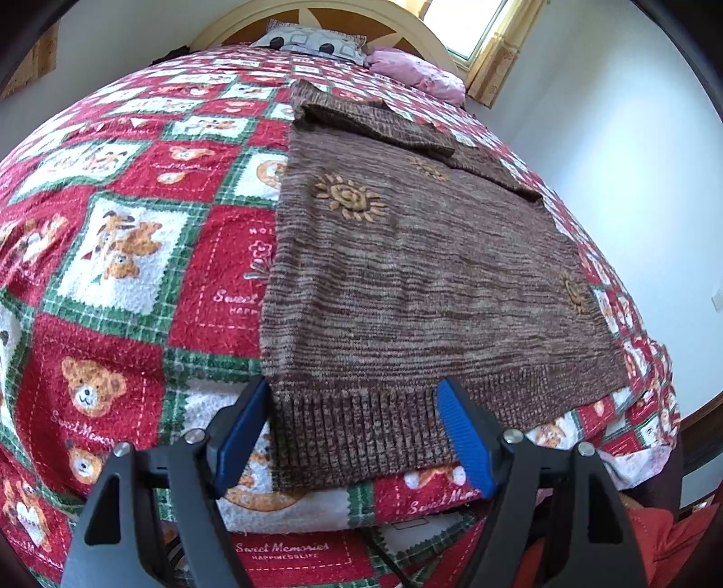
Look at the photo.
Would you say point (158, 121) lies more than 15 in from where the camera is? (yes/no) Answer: No
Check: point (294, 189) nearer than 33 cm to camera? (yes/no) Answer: Yes
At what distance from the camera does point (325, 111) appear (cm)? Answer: 26.0
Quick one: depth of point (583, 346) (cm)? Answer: 20.5
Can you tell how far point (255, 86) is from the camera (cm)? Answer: 33.7
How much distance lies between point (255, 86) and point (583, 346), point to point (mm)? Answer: 592
